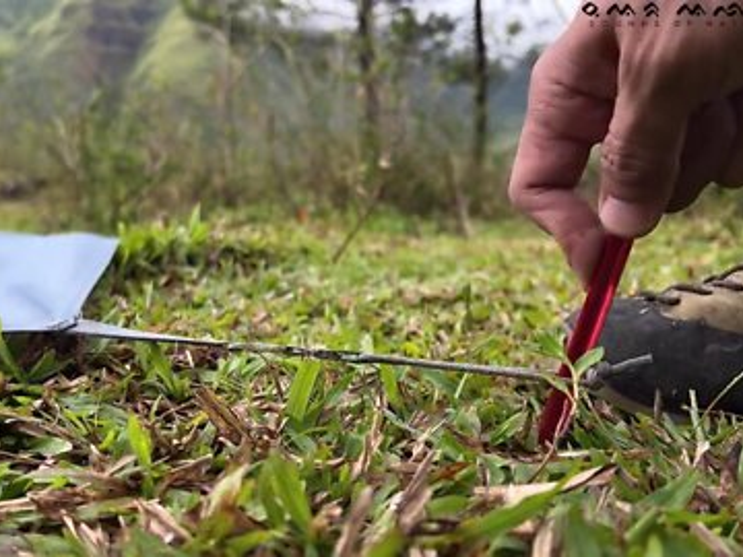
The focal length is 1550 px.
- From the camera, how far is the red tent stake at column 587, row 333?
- approx. 67.3 centimeters
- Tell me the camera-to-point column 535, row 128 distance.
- approx. 68.5 centimeters
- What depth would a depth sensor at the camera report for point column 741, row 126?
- approx. 64.4 centimeters
